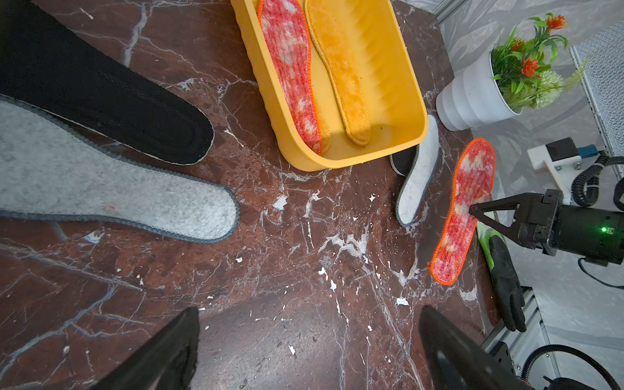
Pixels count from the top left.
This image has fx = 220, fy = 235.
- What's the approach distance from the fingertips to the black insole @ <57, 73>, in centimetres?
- The axial distance from the jaws to the black insole @ <57, 73> is 14.8 centimetres.
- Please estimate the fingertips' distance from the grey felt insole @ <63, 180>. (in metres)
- The distance from the fingertips to the grey felt insole @ <63, 180> is 0.226 metres.
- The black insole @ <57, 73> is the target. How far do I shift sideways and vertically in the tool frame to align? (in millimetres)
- Aligning the claw with the black insole @ <57, 73> in the gripper frame takes 217 millimetres left and 89 millimetres up.
